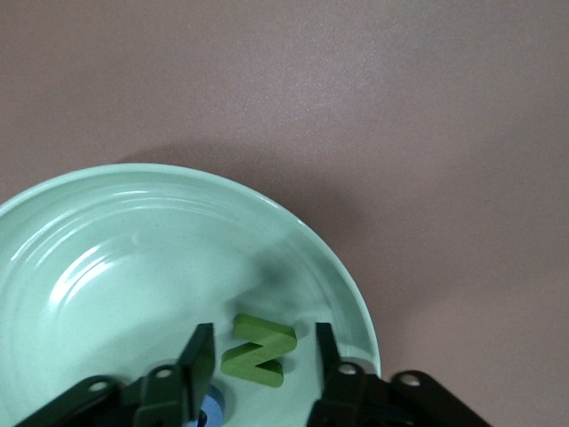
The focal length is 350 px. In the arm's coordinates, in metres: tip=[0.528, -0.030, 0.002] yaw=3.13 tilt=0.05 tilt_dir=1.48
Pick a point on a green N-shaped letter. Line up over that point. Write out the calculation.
Green N-shaped letter: pixel (250, 362)
Where the gripper would land: (263, 339)
Error right in the picture ≈ -0.007 m
Error up in the picture ≈ -0.012 m
Picture right, in the arm's axes = (cos(yaw), sin(yaw)) = (cos(3.13), sin(3.13)) = (-1.000, 0.012)
Picture up, in the arm's axes = (-sin(yaw), cos(yaw)) = (-0.012, -1.000)
Move = error right · picture right + error up · picture up = -0.007 · (-1.000, 0.012) + (-0.012) · (-0.012, -1.000) = (0.007, 0.012) m
Target = tip + move = (0.528, -0.030) + (0.007, 0.012) = (0.535, -0.018) m
Length of the move = √(0.007² + 0.012²) = 0.014 m
Already lined up (within 0.02 m)? 0.014 < 0.02, so yes
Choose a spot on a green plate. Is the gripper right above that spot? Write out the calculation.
Green plate: pixel (123, 255)
Where the gripper would land: (263, 339)
Error right in the picture ≈ -0.065 m
Error up in the picture ≈ 0.041 m
Picture right, in the arm's axes = (cos(yaw), sin(yaw)) = (cos(3.13), sin(3.13)) = (-1.000, 0.012)
Picture up, in the arm's axes = (-sin(yaw), cos(yaw)) = (-0.012, -1.000)
Move = error right · picture right + error up · picture up = -0.065 · (-1.000, 0.012) + 0.041 · (-0.012, -1.000) = (0.065, -0.042) m
Target = tip + move = (0.528, -0.030) + (0.065, -0.042) = (0.593, -0.072) m
Length of the move = √(0.065² + (-0.042)²) = 0.077 m
Lined up (within 0.02 m)? 0.077 ≥ 0.02, so no
